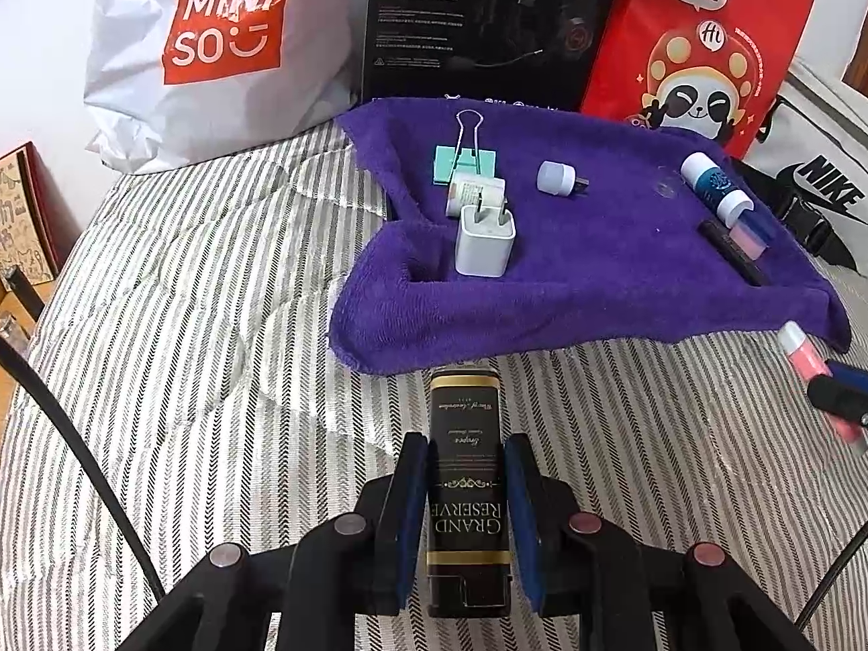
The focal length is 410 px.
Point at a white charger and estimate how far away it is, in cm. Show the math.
Pixel: (488, 230)
Edge pixels: (456, 238), (512, 244)
Span in the image = sqrt((512 - 456)^2 + (244 - 238)^2) = 56 px
Actual span ≈ 2.8 cm
Depth = focal length * actual span / span in the image = 410 * 2.8 / 56 = 20.5 cm
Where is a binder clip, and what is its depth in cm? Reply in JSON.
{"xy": [450, 160], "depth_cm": 25.8}
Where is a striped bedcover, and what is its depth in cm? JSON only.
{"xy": [182, 336], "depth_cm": 17.5}
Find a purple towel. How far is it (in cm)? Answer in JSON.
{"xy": [614, 260], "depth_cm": 24.5}
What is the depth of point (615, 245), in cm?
25.5
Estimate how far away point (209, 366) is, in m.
0.17
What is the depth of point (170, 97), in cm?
19.6
